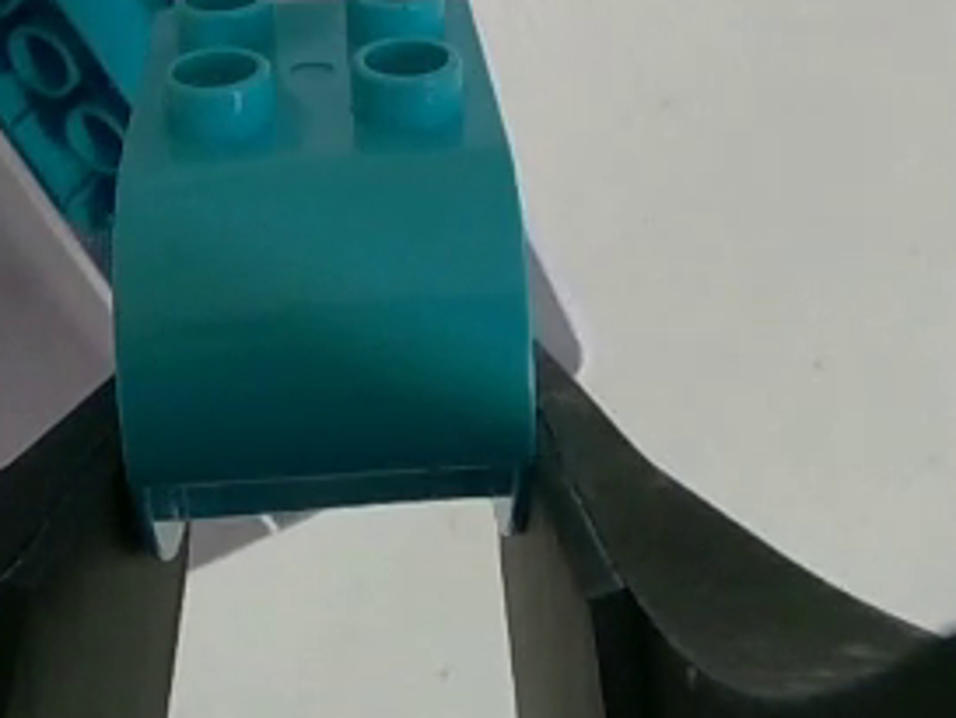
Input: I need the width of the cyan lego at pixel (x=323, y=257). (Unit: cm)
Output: 3.3 cm
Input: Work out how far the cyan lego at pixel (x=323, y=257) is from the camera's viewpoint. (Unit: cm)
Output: 11.0 cm
